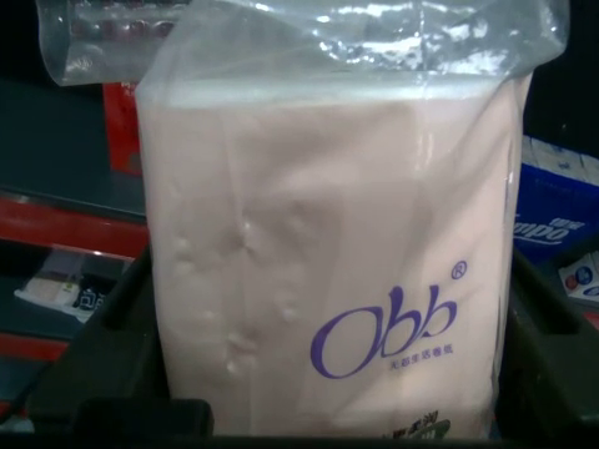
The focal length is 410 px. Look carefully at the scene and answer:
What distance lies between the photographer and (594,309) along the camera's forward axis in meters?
0.485

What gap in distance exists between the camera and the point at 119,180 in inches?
15.26

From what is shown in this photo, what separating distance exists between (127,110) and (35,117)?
0.469 feet

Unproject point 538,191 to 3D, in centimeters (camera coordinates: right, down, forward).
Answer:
(20.7, -2.9, 36.2)

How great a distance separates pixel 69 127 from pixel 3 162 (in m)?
0.070

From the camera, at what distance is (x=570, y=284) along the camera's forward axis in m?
0.479

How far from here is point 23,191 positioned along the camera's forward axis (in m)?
0.352

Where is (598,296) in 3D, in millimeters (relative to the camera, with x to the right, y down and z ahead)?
(340, 82, 476)

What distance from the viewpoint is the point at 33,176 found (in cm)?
36.2

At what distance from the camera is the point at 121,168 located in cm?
39.0

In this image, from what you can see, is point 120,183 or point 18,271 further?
point 18,271

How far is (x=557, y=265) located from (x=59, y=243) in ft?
1.792

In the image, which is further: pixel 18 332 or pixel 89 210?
pixel 18 332

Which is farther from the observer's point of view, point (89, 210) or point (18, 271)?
point (18, 271)

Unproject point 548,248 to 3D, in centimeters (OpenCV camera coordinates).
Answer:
(25.8, 2.5, 43.3)

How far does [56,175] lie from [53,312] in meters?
0.427

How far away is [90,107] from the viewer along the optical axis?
42.8 centimetres

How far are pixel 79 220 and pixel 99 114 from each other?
0.130 metres

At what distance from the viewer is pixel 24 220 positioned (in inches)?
14.12

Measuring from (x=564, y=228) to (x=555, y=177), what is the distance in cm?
7.8

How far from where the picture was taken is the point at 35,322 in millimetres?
679
